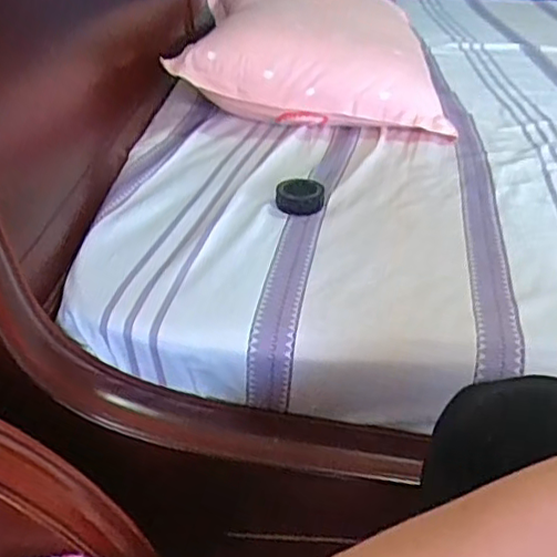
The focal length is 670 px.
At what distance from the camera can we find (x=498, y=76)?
1306 mm

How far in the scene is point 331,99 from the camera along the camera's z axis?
99.6 cm

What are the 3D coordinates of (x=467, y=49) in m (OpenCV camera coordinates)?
(0.412, -0.498, 1.457)

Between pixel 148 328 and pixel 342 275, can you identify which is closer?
pixel 148 328

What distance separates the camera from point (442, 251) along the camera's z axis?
2.396 ft

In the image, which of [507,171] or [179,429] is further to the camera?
[507,171]

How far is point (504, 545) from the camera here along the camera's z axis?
0.299m

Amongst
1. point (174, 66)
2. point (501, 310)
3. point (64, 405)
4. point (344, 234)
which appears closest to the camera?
point (64, 405)

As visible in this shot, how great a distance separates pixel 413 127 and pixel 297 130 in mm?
179

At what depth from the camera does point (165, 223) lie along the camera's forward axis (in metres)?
0.806

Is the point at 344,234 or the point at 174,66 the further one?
the point at 174,66

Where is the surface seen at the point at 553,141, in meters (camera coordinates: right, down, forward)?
(0.415, -0.208, 1.010)

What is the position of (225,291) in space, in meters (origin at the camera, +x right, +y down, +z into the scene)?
(-0.053, 0.013, 0.674)

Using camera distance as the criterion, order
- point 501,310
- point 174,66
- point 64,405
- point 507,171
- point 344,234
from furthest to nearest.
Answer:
point 174,66, point 507,171, point 344,234, point 501,310, point 64,405

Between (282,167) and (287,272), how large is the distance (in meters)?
0.231

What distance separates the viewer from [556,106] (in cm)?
114.9

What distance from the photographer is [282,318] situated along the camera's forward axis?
2.084 ft

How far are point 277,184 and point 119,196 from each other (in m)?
0.202

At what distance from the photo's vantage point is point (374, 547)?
1.173 ft

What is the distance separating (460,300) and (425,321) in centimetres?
5.3

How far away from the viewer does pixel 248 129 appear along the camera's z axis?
3.576ft

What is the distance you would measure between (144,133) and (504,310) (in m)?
0.568

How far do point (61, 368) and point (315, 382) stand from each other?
0.230 m
